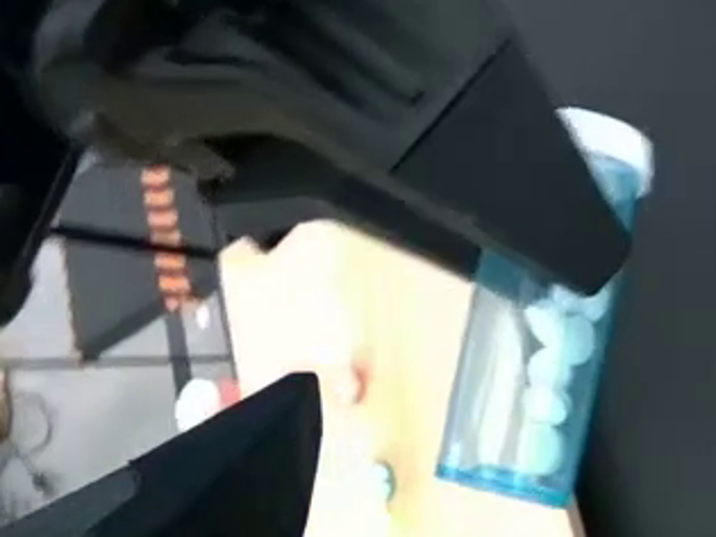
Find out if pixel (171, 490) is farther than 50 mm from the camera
yes
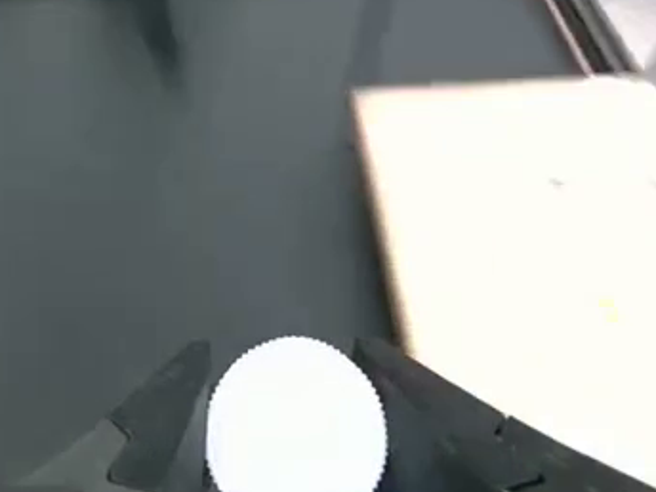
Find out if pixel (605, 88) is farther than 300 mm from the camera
yes
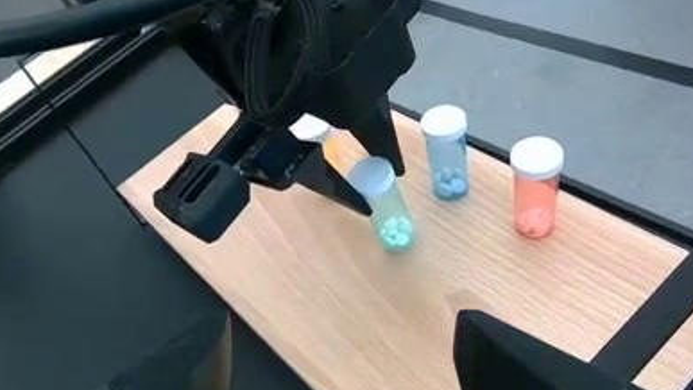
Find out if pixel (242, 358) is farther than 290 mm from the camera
yes
